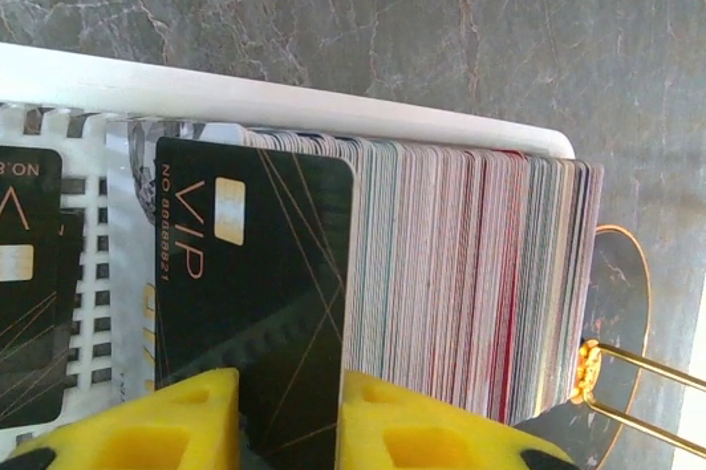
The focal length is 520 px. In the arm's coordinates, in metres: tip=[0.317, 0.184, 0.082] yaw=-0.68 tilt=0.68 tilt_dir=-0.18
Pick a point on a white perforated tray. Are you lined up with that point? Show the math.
White perforated tray: pixel (254, 96)
Spot straight below the gripper: (288, 394)
Gap right in the image ≈ 0.008 m (measured parallel to the ground, though from here the point appears left of the landing spot)
Gap up in the image ≈ 0.054 m
Image right, in the arm's axes = (cos(yaw), sin(yaw)) = (cos(-0.68), sin(-0.68)) = (0.778, -0.629)
Image up, in the arm's axes = (-sin(yaw), cos(yaw)) = (0.629, 0.778)
Move = gap right × image right + gap up × image up = 0.008 × (0.778, -0.629) + 0.054 × (0.629, 0.778) = (0.040, 0.037) m
Goal = tip + move = (0.317, 0.184) + (0.040, 0.037) = (0.357, 0.221) m
Length of the move = √(0.040² + 0.037²) = 0.054 m
Lined up (within 0.02 m)? 0.054 ≥ 0.02, so no
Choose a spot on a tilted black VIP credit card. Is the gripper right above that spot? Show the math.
Tilted black VIP credit card: pixel (254, 243)
Spot straight below the gripper: (288, 394)
Gap right in the image ≈ -0.006 m
Gap up in the image ≈ 0.028 m
Image right, in the arm's axes = (cos(yaw), sin(yaw)) = (cos(-0.68), sin(-0.68)) = (0.778, -0.629)
Image up, in the arm's axes = (-sin(yaw), cos(yaw)) = (0.629, 0.778)
Move = gap right × image right + gap up × image up = -0.006 × (0.778, -0.629) + 0.028 × (0.629, 0.778) = (0.013, 0.026) m
Goal = tip + move = (0.317, 0.184) + (0.013, 0.026) = (0.330, 0.210) m
Length of the move = √(0.013² + 0.026²) = 0.029 m
Lined up (within 0.02 m)? 0.029 ≥ 0.02, so no
